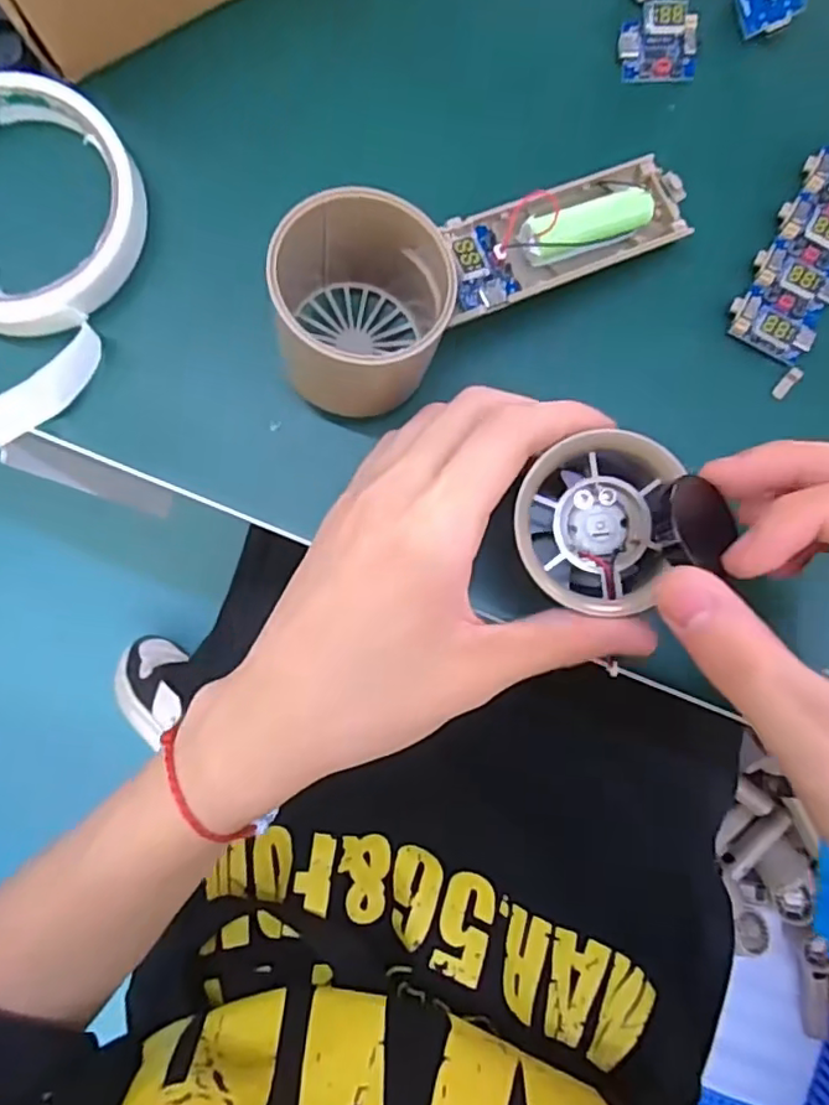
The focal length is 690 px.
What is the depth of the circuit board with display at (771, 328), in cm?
26.3
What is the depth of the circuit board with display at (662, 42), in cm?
26.9
